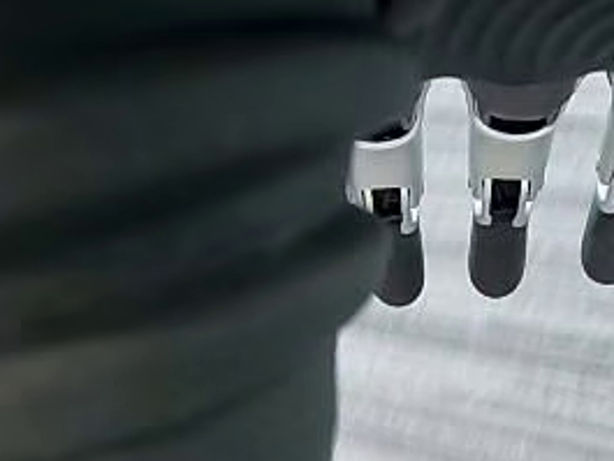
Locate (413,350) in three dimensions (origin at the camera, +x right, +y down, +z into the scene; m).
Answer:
(0.097, 0.110, 0.635)

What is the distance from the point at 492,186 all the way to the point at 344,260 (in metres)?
0.100

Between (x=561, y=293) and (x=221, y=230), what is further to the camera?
(x=561, y=293)

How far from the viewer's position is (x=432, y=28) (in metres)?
0.079

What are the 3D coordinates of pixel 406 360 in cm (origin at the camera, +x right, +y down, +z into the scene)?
(9.1, 11.9, 63.6)

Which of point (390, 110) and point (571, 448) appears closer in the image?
point (390, 110)

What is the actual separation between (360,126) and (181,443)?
0.109ft

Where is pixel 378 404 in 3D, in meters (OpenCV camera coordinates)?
(0.065, 0.161, 0.636)

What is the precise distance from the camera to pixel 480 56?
0.290 ft

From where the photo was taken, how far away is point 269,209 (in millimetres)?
63

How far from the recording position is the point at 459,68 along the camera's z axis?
0.090 metres

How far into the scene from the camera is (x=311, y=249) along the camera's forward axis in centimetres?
6.7

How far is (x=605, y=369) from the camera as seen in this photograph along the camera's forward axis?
53.5 centimetres

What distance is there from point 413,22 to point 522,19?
0.068 feet

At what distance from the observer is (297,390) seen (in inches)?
2.71

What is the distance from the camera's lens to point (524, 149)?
146mm

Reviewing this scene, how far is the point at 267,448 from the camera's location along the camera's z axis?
0.069m

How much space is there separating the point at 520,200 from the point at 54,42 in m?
0.130

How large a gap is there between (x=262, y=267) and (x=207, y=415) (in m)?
0.014

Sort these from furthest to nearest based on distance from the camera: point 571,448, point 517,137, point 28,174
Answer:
point 571,448 > point 517,137 > point 28,174

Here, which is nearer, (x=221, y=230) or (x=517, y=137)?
(x=221, y=230)

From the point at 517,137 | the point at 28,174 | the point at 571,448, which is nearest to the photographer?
the point at 28,174
